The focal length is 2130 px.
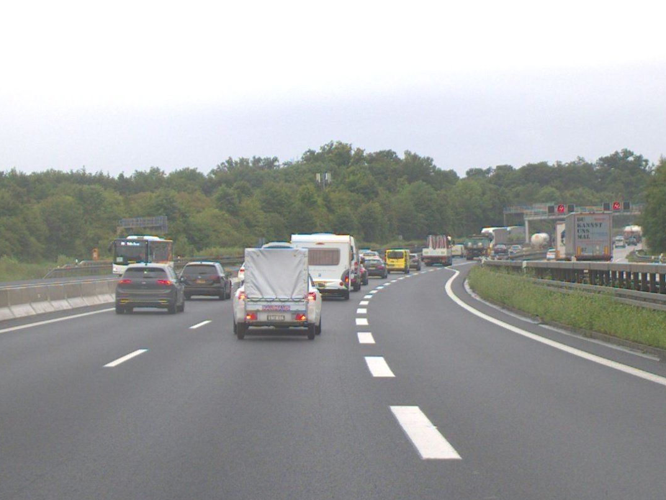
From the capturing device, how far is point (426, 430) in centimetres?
1928

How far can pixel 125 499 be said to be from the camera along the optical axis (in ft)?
45.4

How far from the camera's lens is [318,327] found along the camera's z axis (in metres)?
40.9

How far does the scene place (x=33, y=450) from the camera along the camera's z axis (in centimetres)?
1713

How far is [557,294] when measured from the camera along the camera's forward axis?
63.0 metres

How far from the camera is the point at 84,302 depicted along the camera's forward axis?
63420 millimetres

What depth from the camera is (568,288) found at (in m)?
61.8

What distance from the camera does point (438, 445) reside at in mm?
17778

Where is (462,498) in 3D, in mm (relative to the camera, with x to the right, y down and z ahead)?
(835, 1598, 13780)

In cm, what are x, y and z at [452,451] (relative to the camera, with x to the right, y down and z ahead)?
(96, 161, 1707)

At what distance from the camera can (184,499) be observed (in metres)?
13.6

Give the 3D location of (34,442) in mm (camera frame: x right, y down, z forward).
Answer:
(-2528, 1618, 17963)
